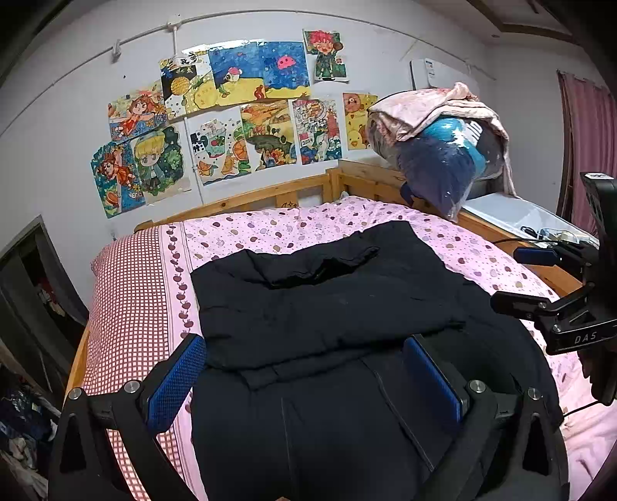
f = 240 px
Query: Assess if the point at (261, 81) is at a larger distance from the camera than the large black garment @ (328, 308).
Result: yes
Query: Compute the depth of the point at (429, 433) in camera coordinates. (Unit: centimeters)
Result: That's 17.2 centimeters.
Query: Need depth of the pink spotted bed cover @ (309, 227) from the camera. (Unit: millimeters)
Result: Depth: 664 millimeters.
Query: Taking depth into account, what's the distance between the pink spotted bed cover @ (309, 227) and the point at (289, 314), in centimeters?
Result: That's roughly 37.4 centimeters.
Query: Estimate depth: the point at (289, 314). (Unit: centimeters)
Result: Around 33.6 centimeters.
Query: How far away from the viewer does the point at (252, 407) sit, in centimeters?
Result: It's roughly 21.6 centimeters from the lens.
